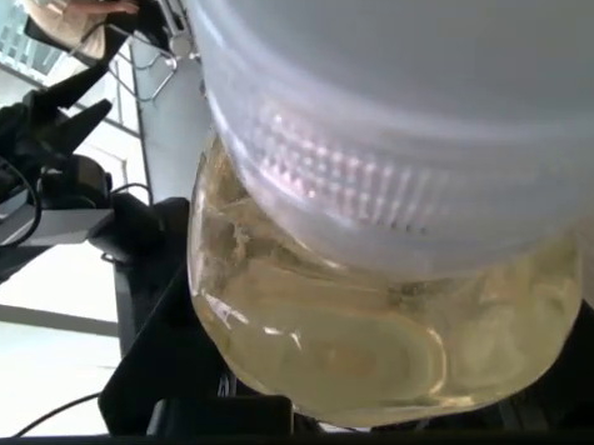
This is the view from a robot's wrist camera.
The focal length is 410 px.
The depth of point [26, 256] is 48.7 cm.
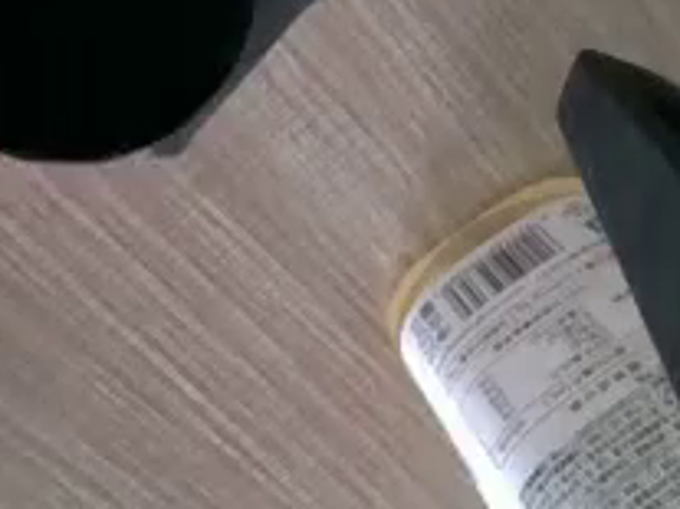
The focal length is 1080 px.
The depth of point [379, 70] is 24.4 cm.
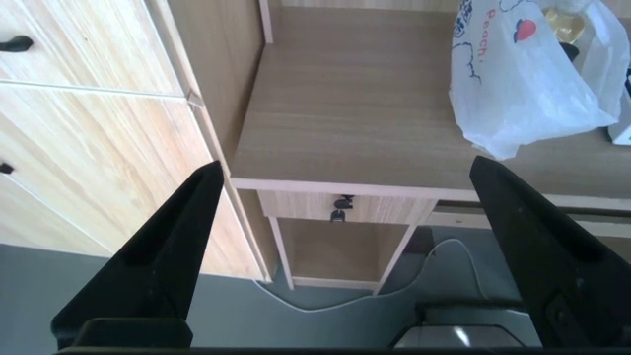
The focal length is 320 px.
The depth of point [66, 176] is 60.4 cm.
